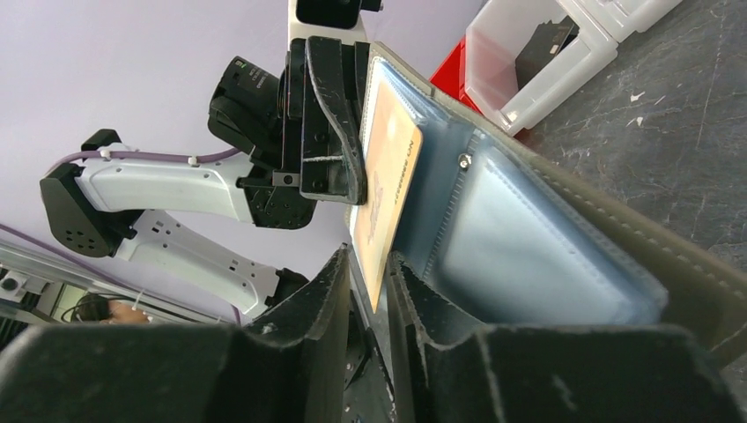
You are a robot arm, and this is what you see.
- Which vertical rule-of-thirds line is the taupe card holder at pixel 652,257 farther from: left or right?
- Left.
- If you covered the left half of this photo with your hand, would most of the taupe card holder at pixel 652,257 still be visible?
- Yes.
